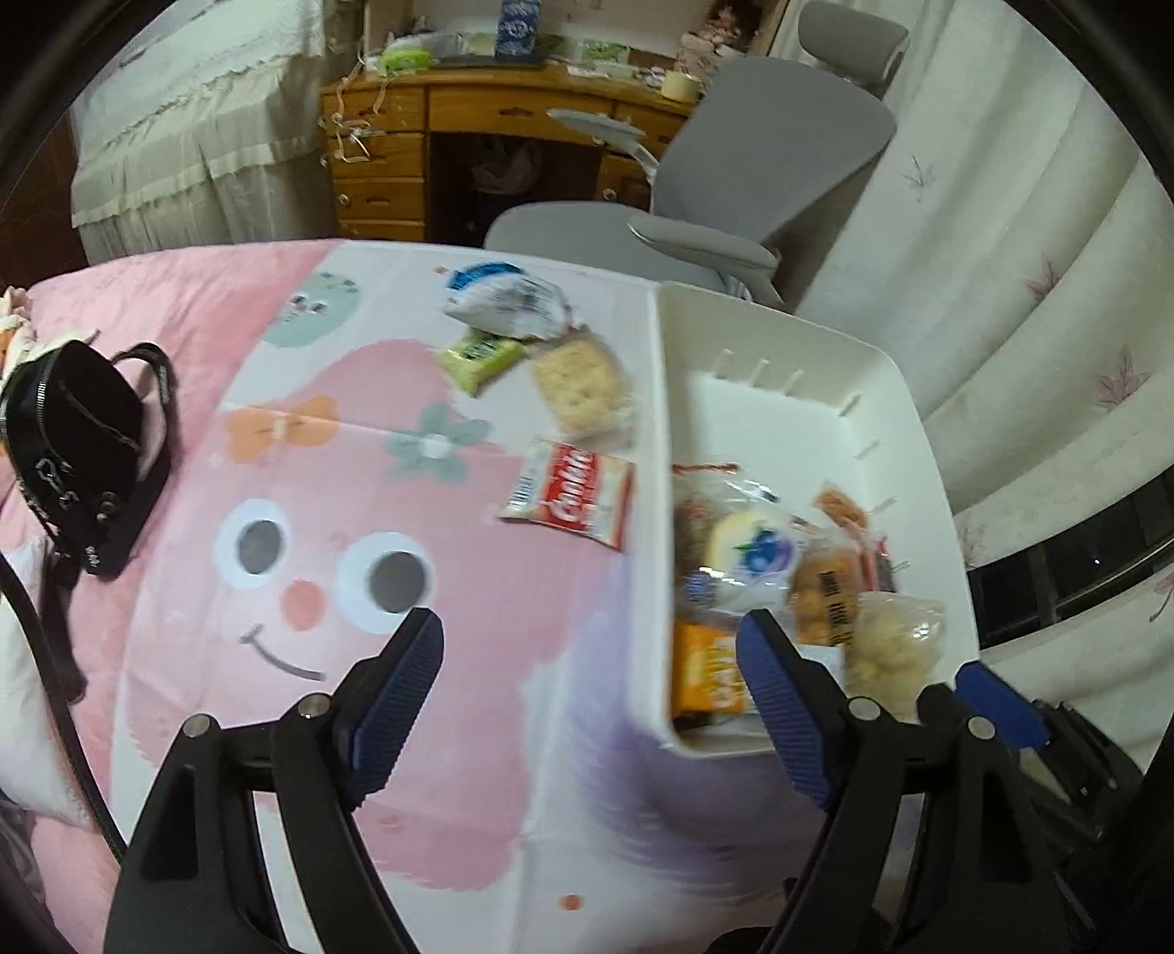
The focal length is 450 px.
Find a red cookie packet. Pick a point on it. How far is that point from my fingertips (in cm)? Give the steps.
Where the fingertips would meet: pixel (584, 615), depth ≈ 13.1 cm
Red cookie packet: pixel (573, 500), depth ≈ 29.7 cm
Forward = object depth - fingertip depth = 29.7 - 13.1 = 16.6 cm
Right of the fingertips ≈ -0.7 cm
Down from the fingertips ≈ -3.3 cm
Total distance = √(forward² + right² + down²) = √(16.6² + (-0.7)² + (-3.3)²) = 16.9 cm
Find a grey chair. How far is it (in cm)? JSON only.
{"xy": [734, 169], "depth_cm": 62.8}
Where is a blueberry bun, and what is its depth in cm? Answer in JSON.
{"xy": [756, 547], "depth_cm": 23.5}
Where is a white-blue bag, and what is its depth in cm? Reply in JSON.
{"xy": [507, 294], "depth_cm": 32.8}
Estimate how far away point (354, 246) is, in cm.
41.9
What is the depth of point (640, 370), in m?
0.325
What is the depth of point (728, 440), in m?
0.361
